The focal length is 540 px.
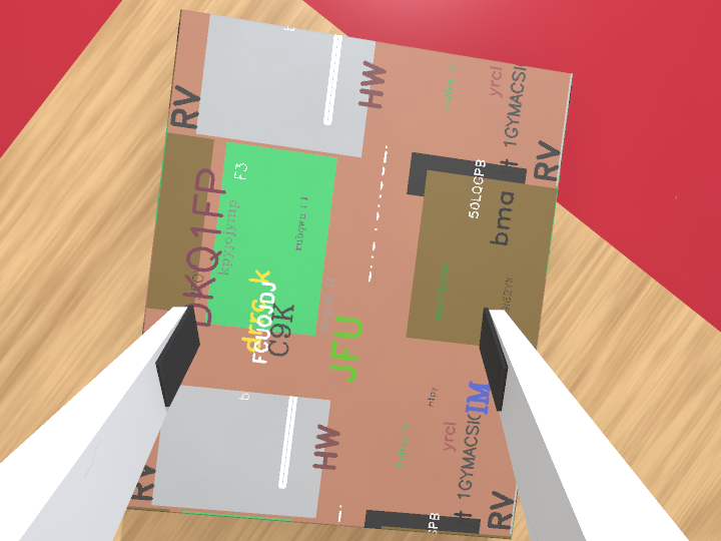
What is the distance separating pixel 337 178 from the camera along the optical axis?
25.0cm

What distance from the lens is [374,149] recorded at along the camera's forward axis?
0.251 metres

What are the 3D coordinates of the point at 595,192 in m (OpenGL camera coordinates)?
(0.126, 0.042, -0.292)

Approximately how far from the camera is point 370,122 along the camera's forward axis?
25.0 cm

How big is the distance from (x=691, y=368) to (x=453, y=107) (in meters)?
0.195

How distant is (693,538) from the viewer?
303mm

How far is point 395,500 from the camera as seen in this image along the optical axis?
257 mm

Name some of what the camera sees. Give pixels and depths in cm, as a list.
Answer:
- box (346, 275): 25.1 cm

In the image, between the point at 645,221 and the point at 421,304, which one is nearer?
the point at 421,304

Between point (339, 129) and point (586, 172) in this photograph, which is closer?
point (339, 129)

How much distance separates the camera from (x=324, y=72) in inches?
9.75

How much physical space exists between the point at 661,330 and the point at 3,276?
341 millimetres

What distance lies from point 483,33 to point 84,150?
0.210 m

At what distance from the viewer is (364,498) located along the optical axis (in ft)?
0.838

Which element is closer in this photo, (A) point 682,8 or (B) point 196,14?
(B) point 196,14

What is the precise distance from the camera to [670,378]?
0.979 feet

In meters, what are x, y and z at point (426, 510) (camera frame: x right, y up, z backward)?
(0.031, -0.114, -0.258)

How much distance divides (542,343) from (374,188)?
0.411 feet
